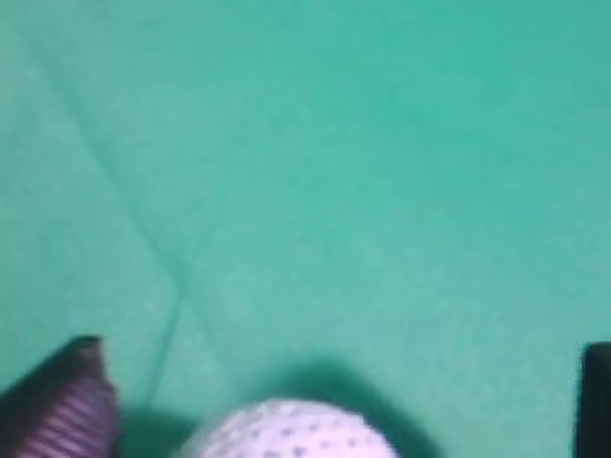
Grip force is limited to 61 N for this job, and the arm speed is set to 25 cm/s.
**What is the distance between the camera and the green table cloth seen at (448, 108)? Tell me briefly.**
19.6 cm or so.

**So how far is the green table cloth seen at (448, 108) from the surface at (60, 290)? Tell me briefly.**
Close to 9.5 cm.

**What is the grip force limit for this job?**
The grip force limit is 61 N.

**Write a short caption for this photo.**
A pale, rounded object with small dark spots sits on a creased green surface between two dark gripper fingers.

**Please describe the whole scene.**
A blue-green surface with faint crease lines fills most of the view. At the bottom edge is the top of a whitish, rounded object covered in small dark spots, with a shadow around it. Dark gripper fingers show at the lower left and lower right, and the one on the left has a ridged face.

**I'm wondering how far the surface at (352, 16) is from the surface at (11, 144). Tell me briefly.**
Just about 9.1 cm.

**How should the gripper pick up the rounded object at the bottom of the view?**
Center the fingers on either side of it and close gently so it doesn't roll or slip away.

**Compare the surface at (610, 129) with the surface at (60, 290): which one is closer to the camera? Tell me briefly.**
Looks like the surface at (60, 290).

